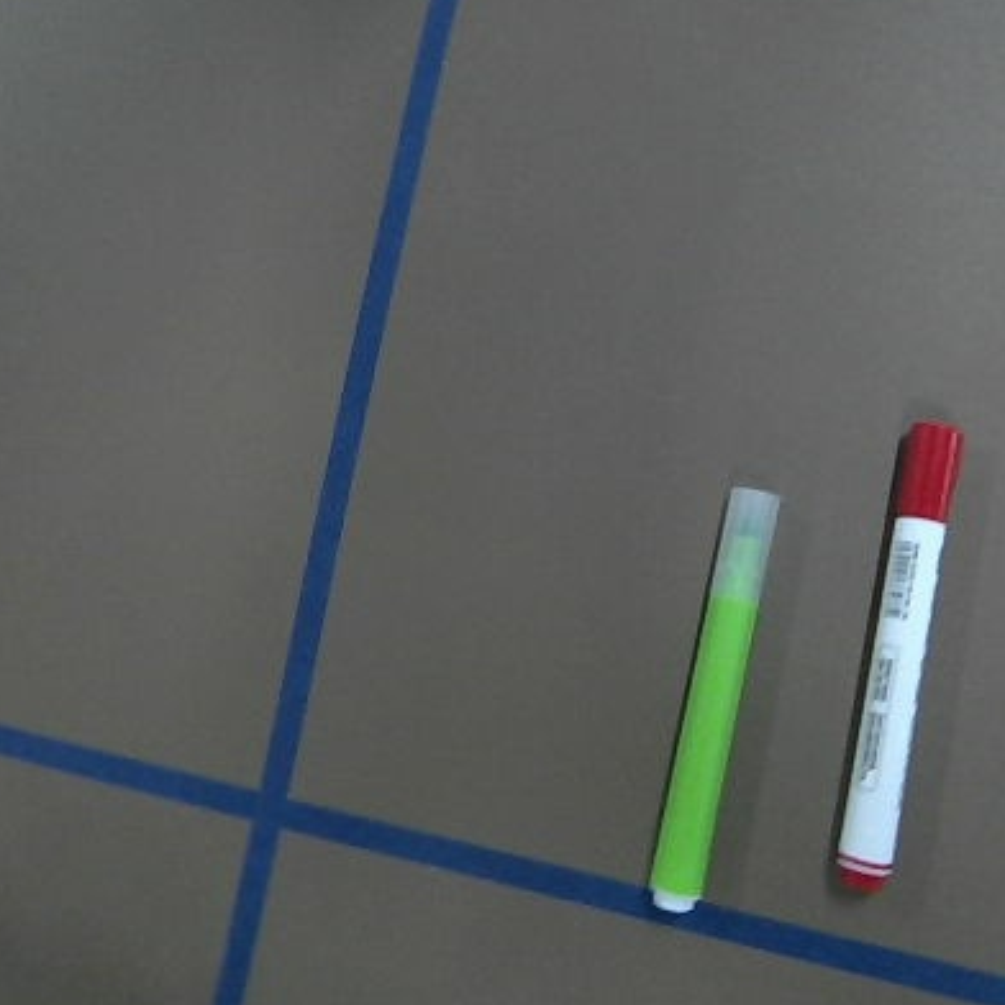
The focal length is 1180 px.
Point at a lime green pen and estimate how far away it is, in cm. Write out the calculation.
Pixel: (755, 511)
Endpoints: (671, 912), (754, 489)
Size in the image = sqrt((754 - 671)^2 + (912 - 489)^2) = 431 px
Real size ≈ 13.2 cm
Distance = focal length * real size / size in the image = 1180 * 13.2 / 431 = 36.1 cm
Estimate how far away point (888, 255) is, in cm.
38.9
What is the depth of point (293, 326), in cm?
41.3
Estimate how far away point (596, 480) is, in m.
0.392
